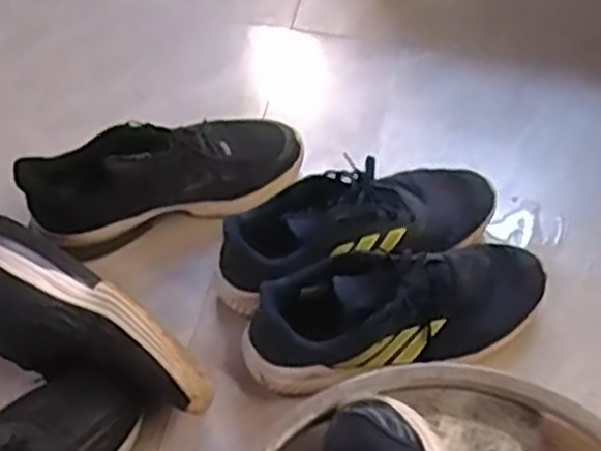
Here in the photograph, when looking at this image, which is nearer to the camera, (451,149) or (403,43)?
(451,149)

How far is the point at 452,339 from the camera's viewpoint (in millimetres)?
728

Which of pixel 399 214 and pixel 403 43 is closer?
pixel 399 214

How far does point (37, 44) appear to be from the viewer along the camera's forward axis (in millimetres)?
1033

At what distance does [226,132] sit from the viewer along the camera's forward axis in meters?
0.875

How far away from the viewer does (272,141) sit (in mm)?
867

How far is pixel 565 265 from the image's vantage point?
82.4 centimetres

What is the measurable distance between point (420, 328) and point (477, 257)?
3.59 inches

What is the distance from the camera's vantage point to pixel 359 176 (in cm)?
76.8

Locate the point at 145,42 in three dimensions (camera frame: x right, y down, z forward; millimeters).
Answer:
(-204, -241, 1041)

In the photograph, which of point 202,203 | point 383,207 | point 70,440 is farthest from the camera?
point 202,203

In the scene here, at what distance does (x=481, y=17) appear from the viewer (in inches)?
41.26

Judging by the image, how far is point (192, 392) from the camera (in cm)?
66.8

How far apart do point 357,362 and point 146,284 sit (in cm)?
25.3

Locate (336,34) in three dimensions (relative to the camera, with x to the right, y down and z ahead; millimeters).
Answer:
(48, -250, 1023)

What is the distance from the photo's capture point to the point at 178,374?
0.664 meters

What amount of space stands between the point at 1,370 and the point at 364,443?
1.300ft

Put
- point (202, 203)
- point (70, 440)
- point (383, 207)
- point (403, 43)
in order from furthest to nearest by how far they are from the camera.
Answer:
1. point (403, 43)
2. point (202, 203)
3. point (383, 207)
4. point (70, 440)

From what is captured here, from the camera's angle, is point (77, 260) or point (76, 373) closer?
point (76, 373)

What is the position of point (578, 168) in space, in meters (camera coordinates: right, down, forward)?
(0.320, -0.066, 0.884)

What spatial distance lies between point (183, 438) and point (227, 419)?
0.140ft

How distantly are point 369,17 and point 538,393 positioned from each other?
0.602 meters
